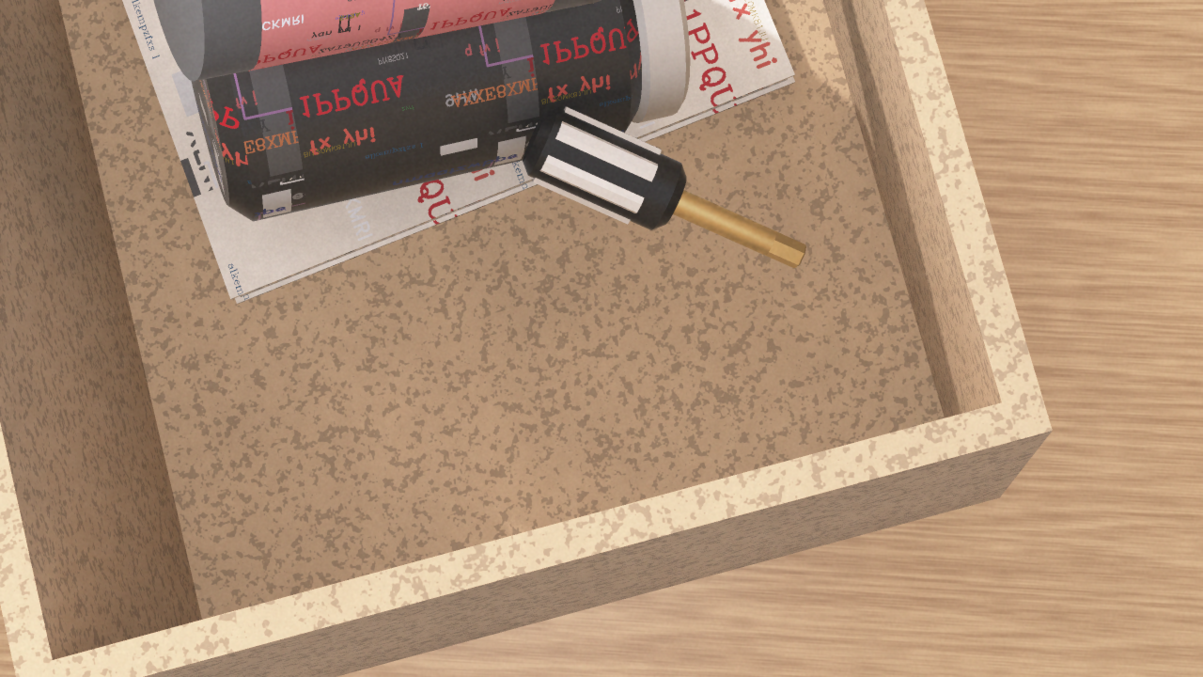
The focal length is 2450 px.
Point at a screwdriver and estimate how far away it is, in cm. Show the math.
Pixel: (634, 182)
Endpoints: (531, 136), (802, 257)
Size in pixels = √((802 - 531)² + (257 - 136)²) = 297 px
Real size ≈ 8.7 cm
Distance = focal length · real size / size in pixels = 2450 · 8.7 / 297 = 71.8 cm
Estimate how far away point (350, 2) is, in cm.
62.6
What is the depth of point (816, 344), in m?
0.768
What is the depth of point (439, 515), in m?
0.770
